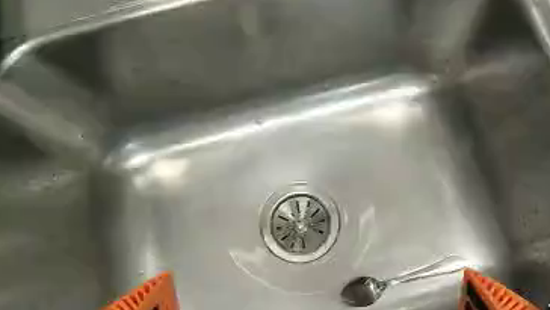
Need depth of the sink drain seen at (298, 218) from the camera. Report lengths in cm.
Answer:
51.1 cm
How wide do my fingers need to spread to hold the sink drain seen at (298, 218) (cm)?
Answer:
10.8 cm
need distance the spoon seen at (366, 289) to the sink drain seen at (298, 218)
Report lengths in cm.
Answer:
13.4 cm
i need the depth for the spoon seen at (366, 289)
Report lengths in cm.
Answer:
48.2 cm
